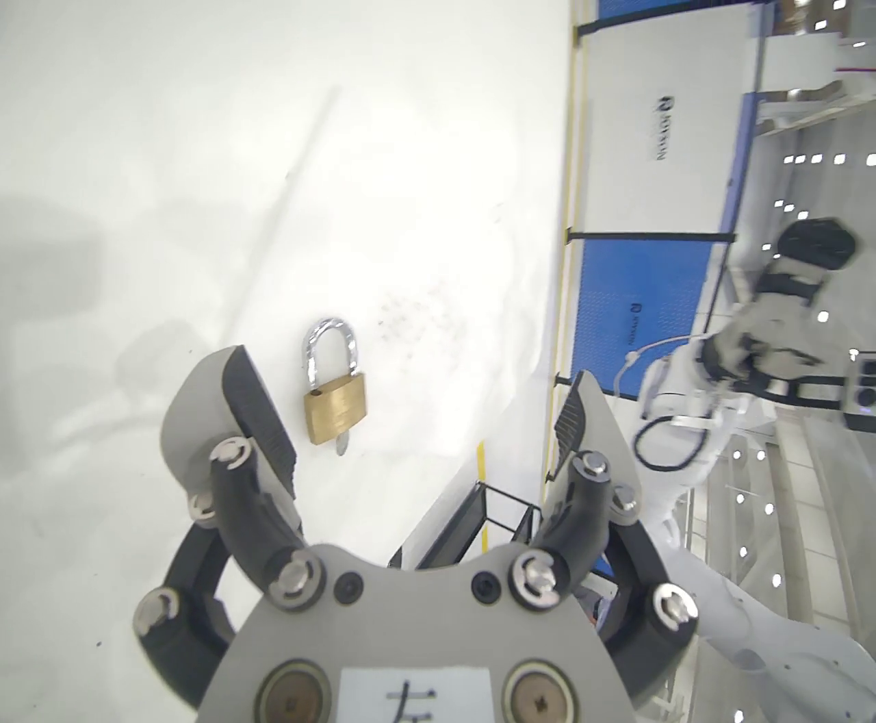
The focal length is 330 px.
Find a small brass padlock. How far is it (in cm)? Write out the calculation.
Position in the image: (332, 405)
Edge pixels: (309, 388), (364, 384)
Apparent span = sqrt((364 - 309)^2 + (388 - 384)^2) = 55 px
Real span: about 3.7 cm
Depth = focal length * real span / apparent span = 330 * 3.7 / 55 = 22.2 cm
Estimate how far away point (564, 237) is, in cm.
303.3
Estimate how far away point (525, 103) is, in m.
0.35
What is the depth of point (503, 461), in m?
3.18
